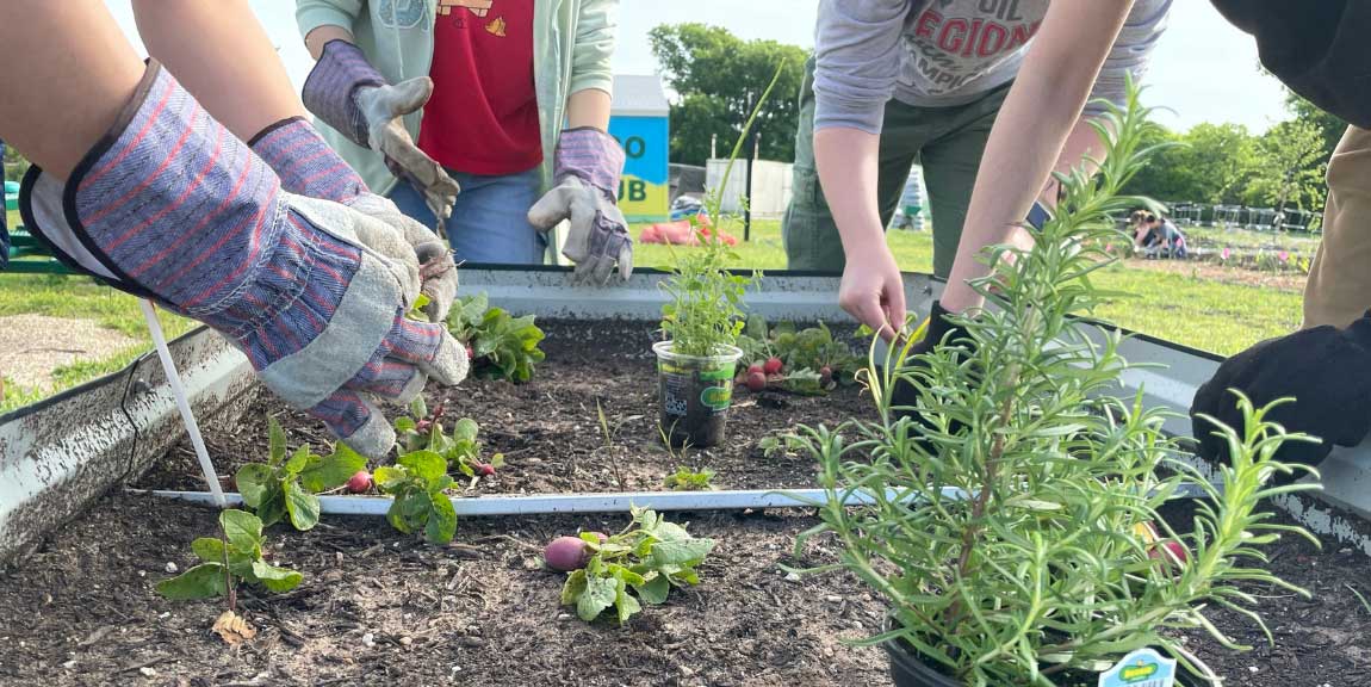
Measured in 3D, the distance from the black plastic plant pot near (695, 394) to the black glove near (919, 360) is 27.6 centimetres.
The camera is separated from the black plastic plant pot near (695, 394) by 115.7 centimetres.
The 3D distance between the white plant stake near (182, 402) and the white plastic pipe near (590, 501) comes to 34.4 centimetres.
